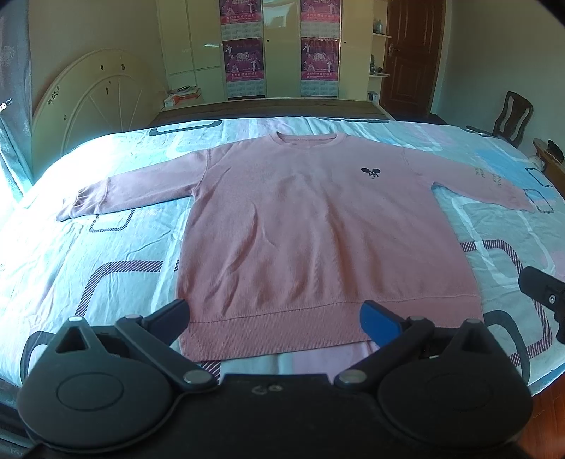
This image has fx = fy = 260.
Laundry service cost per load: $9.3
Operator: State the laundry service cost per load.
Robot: The laundry service costs $9.3 per load.
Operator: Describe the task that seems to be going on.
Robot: A robot seems to be about to fold a top that is spread out flat.
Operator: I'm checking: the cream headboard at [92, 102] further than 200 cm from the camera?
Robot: No.
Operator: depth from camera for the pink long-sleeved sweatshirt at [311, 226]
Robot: 43.4 cm.
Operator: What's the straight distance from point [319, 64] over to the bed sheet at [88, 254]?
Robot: 268.3 cm.
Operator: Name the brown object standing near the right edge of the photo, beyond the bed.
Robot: It is a wooden chair.
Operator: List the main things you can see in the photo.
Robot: Sweatshirt, bed, headboard, calendars, door, chair, black gripper
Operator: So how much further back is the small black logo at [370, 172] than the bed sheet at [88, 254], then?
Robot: 14.7 cm.
